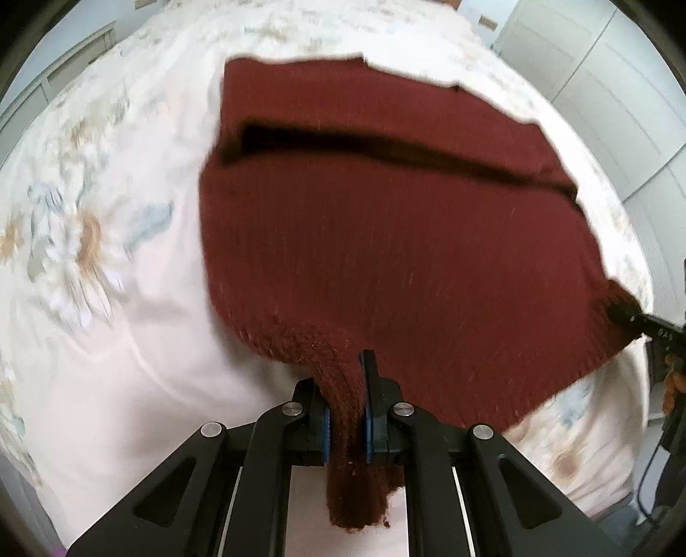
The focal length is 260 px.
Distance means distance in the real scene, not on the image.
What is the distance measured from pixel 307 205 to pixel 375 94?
0.183m

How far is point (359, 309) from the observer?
0.515 ft

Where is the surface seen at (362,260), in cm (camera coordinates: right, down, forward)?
(1.1, -1.9, 16.9)

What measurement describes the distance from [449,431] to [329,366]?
0.048 metres

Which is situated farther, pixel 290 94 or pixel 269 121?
pixel 290 94

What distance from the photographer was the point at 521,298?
18.7 centimetres

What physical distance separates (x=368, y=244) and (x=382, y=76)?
0.276 metres

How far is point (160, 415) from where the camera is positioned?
0.394ft

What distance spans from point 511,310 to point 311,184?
0.598ft

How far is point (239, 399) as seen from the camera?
138mm

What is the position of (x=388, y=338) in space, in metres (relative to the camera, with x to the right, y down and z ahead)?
(0.026, 0.029, 0.155)

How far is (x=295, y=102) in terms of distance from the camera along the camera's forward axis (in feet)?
0.633

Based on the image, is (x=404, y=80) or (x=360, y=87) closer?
(x=360, y=87)

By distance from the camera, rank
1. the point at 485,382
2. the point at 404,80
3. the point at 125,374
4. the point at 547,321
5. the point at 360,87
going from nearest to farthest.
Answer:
1. the point at 125,374
2. the point at 485,382
3. the point at 547,321
4. the point at 360,87
5. the point at 404,80

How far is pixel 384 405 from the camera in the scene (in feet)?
0.262

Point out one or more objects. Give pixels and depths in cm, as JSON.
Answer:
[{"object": "flowered bed", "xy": [129, 343], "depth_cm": 12.8}, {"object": "dark red sweater", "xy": [386, 257], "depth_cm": 17.3}]

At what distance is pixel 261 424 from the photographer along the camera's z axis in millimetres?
68

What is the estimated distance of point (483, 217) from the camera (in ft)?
0.685
